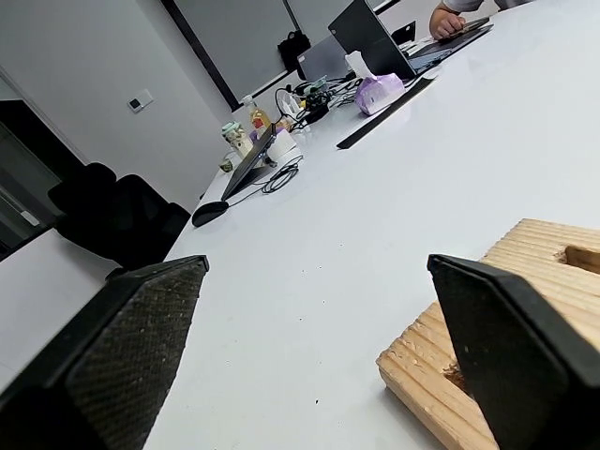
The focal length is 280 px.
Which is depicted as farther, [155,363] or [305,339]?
[305,339]

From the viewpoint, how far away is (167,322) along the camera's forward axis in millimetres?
74

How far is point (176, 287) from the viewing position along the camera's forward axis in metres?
0.080

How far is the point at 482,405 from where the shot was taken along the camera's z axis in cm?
6.9

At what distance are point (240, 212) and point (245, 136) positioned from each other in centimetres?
50.0

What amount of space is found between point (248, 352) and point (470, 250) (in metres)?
0.208

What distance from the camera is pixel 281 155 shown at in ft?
2.784

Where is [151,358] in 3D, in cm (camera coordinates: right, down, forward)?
(-3.7, 2.7, 6.7)

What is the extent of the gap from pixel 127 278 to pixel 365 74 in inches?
30.61

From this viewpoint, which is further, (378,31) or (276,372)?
(378,31)

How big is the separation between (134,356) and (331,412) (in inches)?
5.92

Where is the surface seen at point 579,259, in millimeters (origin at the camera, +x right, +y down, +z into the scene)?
(140, 8, 146)

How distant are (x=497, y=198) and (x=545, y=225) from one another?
9.7 cm

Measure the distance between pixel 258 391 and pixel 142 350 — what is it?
181mm

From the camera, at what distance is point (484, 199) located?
0.856ft

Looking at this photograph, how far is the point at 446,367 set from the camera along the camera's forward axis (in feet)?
0.434

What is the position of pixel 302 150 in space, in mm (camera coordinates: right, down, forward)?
(-20, -271, 825)

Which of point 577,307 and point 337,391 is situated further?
point 337,391

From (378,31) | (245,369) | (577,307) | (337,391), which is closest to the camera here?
(577,307)

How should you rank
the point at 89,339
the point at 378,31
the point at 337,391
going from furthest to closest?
the point at 378,31 → the point at 337,391 → the point at 89,339

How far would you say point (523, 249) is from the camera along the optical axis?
0.162m

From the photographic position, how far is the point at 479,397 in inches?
2.79

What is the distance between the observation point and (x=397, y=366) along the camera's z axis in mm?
145
